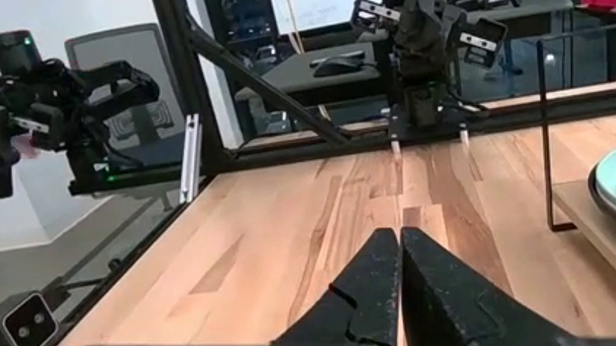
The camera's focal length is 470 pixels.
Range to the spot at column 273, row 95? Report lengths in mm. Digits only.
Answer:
775
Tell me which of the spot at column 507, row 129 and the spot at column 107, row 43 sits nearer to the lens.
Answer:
spot at column 507, row 129
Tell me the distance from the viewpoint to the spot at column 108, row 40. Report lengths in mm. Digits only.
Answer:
2455
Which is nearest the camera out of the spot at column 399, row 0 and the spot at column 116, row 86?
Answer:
spot at column 399, row 0
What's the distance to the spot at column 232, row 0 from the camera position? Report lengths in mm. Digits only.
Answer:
3600
